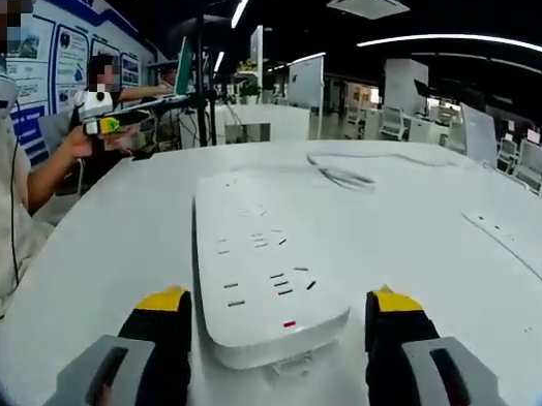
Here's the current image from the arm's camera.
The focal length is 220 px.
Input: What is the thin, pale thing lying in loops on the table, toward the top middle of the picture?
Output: A white cable.
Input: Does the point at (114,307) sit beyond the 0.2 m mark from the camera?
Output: No.
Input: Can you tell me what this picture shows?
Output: A white power strip lies on a white table between two black and yellow gripper fingers, with people at the left and an office in the background.
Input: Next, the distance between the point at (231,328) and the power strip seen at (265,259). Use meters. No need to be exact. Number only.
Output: 0.05
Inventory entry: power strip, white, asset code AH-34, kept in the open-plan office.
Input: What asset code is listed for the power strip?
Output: AH-34
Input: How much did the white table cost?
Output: The photo can't show its price.
